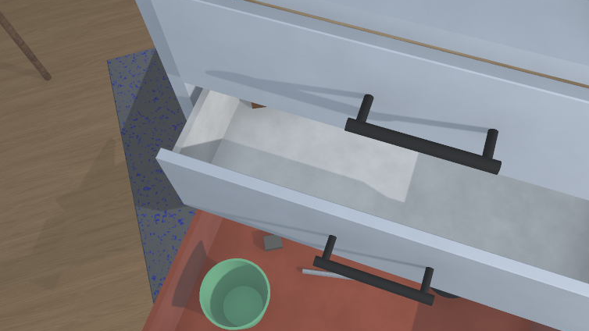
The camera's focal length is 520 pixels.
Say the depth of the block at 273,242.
about 73.8 centimeters
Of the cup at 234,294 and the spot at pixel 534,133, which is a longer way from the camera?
the cup at 234,294
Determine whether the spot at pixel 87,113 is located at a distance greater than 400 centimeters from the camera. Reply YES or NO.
NO
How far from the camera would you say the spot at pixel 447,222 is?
about 60.0 centimeters
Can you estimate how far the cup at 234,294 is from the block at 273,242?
about 9.0 centimeters
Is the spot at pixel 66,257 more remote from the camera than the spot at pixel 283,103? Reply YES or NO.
YES
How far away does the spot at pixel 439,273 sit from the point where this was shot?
about 52.0 centimeters
